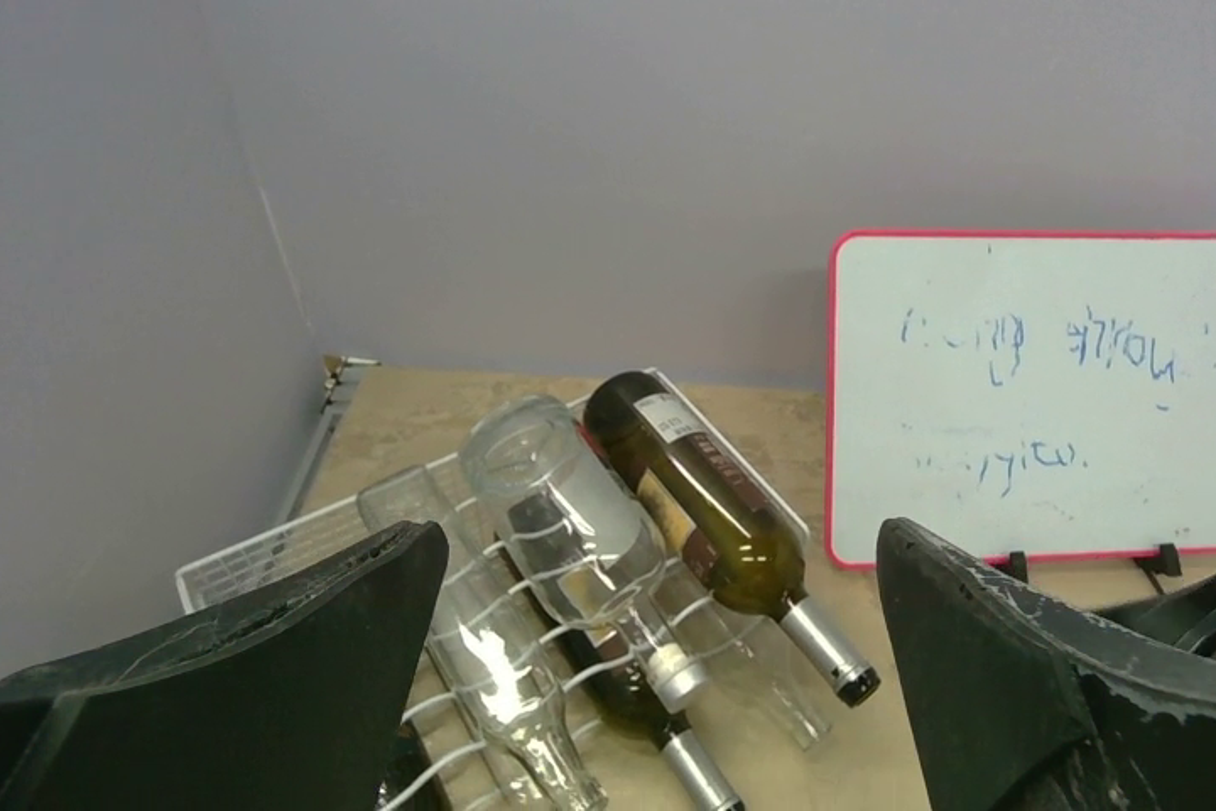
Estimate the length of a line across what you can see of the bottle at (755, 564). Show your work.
Actual size ≈ 28.8 cm
Edges: (602, 386), (867, 695)
Size in pixels = √((867 - 602)² + (695 - 386)²) = 407 px
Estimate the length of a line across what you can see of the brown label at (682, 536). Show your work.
Actual size ≈ 8.2 cm
Edges: (640, 483), (711, 571)
Size in pixels = √((711 - 640)² + (571 - 483)²) = 113 px
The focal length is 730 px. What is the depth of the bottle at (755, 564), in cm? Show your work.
Depth = focal length · actual size / size in pixels = 730 · 28.8 / 407 = 51.7 cm
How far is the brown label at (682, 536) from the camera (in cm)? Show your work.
Depth = focal length · actual size / size in pixels = 730 · 8.2 / 113 = 53.0 cm
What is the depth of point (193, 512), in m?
0.58
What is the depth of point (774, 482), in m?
0.74
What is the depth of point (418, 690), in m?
0.55
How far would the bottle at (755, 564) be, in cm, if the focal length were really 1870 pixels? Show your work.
Depth = focal length · actual size / size in pixels = 1870 · 28.8 / 407 = 132.3 cm
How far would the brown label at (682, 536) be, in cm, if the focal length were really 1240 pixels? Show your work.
Depth = focal length · actual size / size in pixels = 1240 · 8.2 / 113 = 90.0 cm
